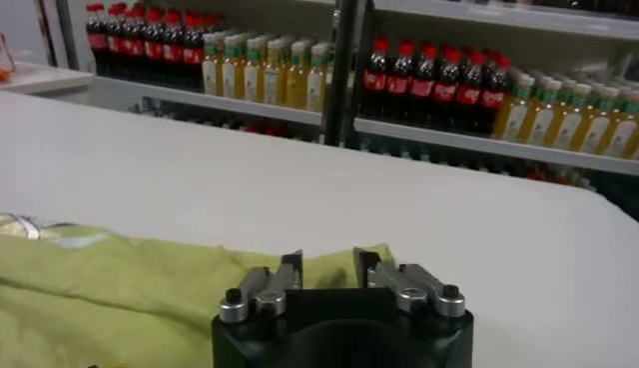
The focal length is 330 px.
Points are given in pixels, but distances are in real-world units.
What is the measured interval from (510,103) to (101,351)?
1.099 m

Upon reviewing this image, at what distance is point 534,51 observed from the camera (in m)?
1.184

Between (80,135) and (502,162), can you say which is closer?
(80,135)

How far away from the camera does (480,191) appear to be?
0.503 metres

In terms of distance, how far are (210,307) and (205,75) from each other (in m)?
1.030

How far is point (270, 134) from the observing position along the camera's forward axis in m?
1.241

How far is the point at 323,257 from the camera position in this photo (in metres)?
0.310

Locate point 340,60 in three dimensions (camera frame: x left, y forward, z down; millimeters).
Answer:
(-50, 928, -357)

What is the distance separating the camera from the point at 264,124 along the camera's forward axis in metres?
1.291

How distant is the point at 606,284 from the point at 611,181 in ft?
3.414

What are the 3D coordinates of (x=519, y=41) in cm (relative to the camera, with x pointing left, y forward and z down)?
(-70.2, 117.4, -52.2)

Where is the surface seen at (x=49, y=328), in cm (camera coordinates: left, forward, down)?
(18.5, 22.2, 9.5)

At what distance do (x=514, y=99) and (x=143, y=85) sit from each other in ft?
3.940

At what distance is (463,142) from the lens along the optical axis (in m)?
1.018

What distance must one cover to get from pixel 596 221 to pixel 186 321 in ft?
1.751

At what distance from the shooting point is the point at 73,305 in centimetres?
24.1

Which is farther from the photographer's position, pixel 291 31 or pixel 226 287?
pixel 291 31

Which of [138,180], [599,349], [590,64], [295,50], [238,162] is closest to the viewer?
[599,349]

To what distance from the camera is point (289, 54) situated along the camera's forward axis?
3.630 ft

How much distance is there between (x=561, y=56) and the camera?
117.9 cm

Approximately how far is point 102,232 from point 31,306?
8.4 centimetres

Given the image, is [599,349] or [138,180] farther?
[138,180]

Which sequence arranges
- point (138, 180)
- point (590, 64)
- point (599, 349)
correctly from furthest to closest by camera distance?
1. point (590, 64)
2. point (138, 180)
3. point (599, 349)
